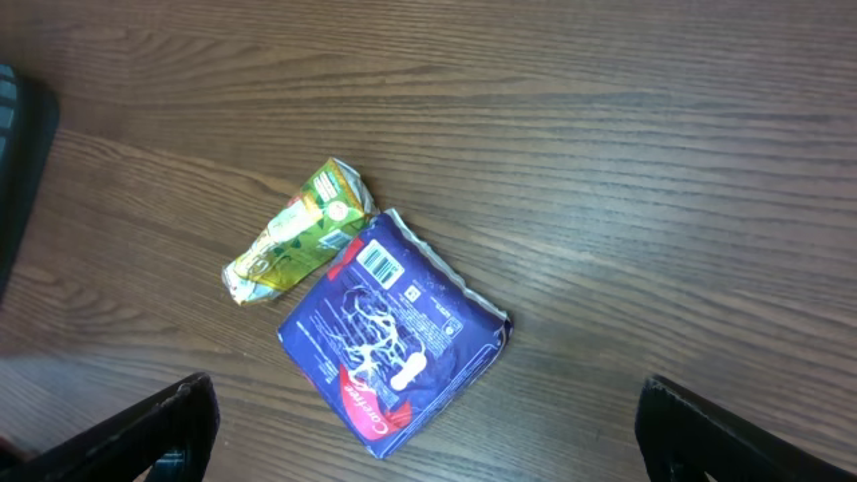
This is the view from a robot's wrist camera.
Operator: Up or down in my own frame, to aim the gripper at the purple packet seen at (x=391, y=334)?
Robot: Down.
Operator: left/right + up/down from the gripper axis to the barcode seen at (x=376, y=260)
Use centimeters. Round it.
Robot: Left: 3 cm, then down: 7 cm.
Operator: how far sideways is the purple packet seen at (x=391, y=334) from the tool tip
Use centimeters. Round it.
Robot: Left: 2 cm.
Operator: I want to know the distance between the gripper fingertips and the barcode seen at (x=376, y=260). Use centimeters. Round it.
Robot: 21 cm.
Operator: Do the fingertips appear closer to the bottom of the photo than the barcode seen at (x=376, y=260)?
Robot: Yes.
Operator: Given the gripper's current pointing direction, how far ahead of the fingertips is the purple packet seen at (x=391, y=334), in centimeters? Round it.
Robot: 16 cm.
